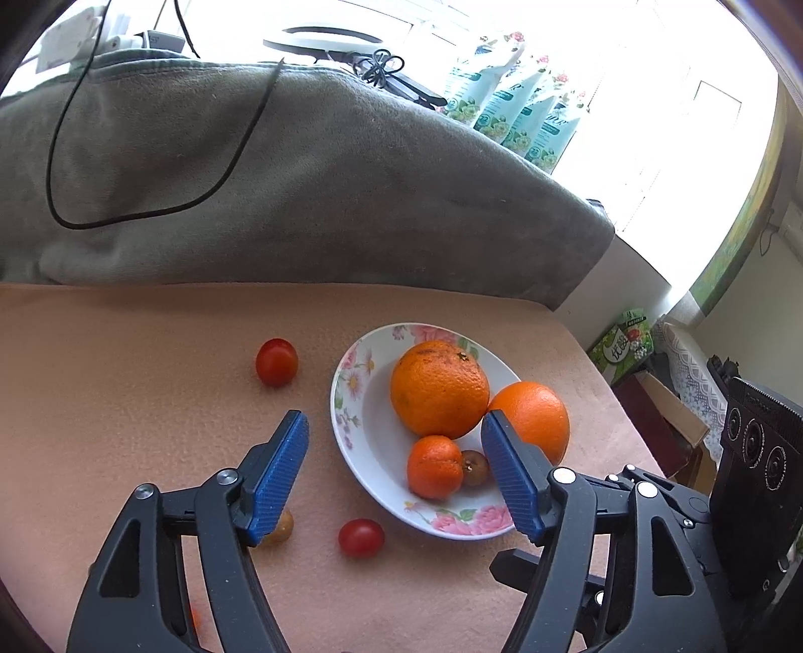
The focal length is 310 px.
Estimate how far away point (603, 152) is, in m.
1.118
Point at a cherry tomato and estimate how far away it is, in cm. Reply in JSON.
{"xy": [277, 359], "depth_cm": 19.1}
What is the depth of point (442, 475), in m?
0.163
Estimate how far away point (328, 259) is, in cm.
24.9
